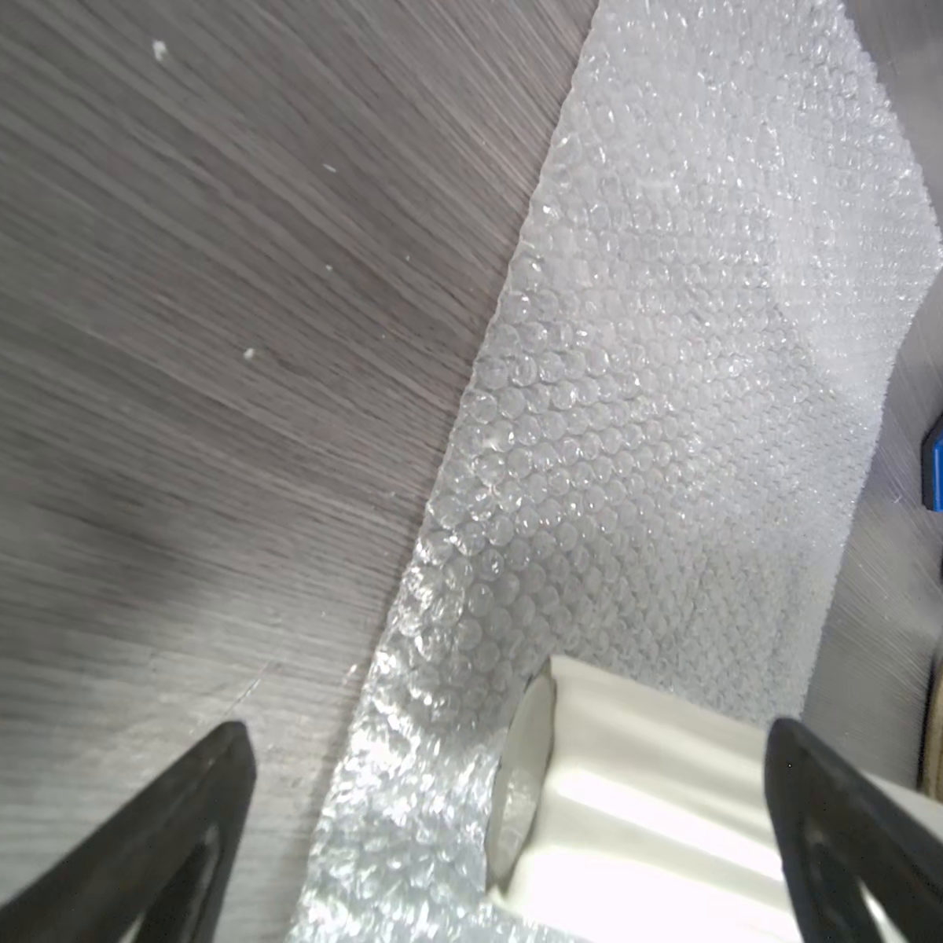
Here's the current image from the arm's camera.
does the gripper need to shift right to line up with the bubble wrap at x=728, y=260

Yes

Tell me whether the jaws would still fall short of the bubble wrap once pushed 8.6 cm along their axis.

Yes

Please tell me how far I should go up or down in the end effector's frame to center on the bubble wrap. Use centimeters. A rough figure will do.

6 cm up

